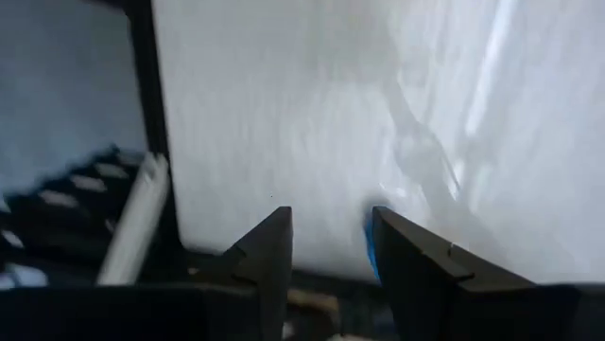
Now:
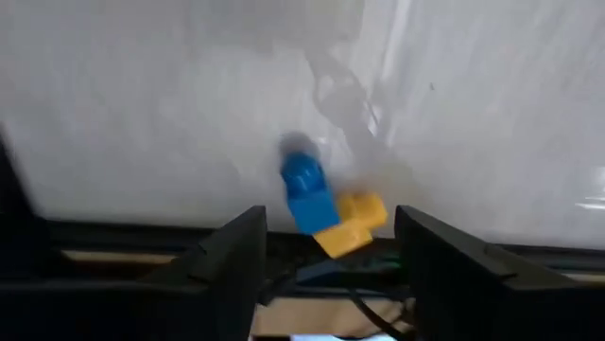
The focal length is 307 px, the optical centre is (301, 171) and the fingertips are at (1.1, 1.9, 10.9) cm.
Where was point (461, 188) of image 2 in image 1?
[541, 253]
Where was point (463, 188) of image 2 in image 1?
[543, 252]
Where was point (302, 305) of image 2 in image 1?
out of view
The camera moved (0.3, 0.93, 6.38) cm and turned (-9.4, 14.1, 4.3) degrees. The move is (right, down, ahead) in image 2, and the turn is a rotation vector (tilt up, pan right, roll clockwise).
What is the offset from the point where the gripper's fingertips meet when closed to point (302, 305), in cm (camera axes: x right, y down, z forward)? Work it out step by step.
Same point in image 1: out of view, so can't triangulate
Depth by eye ≈ 33.8 cm
Right of the camera = (x − centre x) × depth / focal length = (302 − 301) × 33.8 / 307 = 0.1 cm
Down from the camera = (y − centre y) × depth / focal length = (305 − 171) × 33.8 / 307 = 14.8 cm
From the fingertips = (right, down, depth) − fingertips = (0.1, 14.8, 33.8) − (1.1, 1.9, 10.9) = (-1.0, 12.9, 22.9) cm
Between the fingers? no
